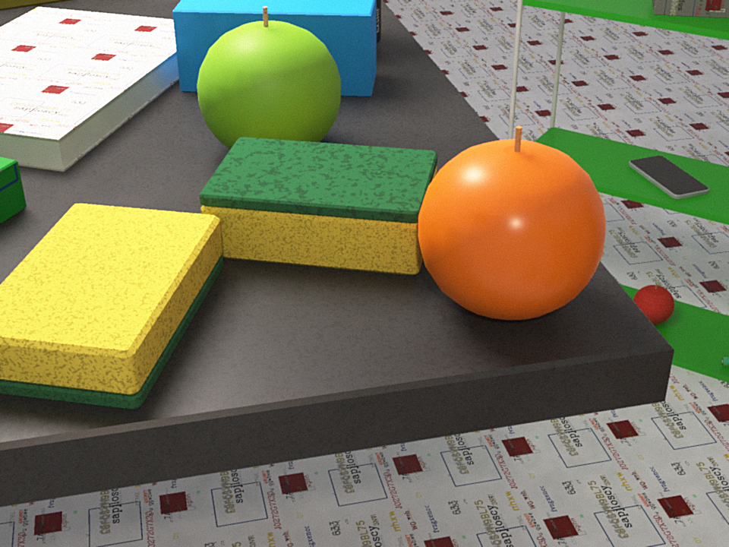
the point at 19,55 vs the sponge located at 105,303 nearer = the sponge located at 105,303
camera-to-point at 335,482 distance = 60.5 inches
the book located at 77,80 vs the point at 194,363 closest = the point at 194,363
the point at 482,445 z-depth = 63.1 inches
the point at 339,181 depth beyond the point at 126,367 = 3.8 inches
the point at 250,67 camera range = 20.5 inches
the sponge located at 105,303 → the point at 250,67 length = 6.8 inches
